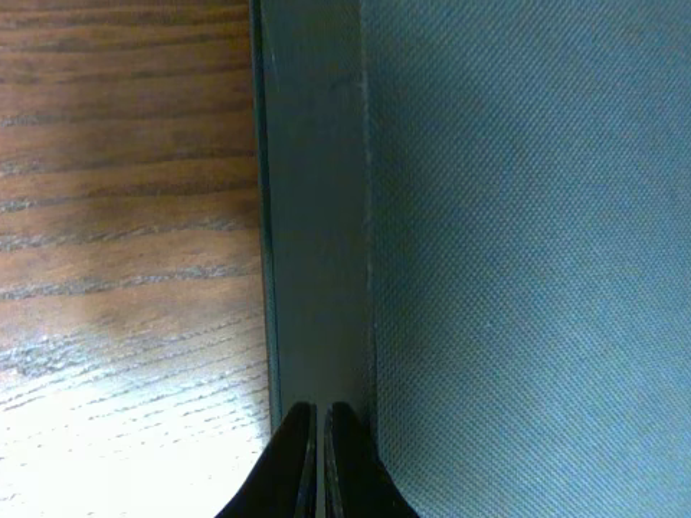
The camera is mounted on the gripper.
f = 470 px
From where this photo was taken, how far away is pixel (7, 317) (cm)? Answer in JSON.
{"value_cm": 12.5}
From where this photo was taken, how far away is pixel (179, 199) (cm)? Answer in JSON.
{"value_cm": 14.0}
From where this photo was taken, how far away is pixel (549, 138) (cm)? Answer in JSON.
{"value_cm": 8.7}
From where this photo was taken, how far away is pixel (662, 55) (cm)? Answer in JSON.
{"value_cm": 9.8}
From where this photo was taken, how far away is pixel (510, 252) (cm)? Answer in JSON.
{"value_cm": 8.6}
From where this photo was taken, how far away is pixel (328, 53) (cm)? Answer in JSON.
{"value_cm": 8.8}
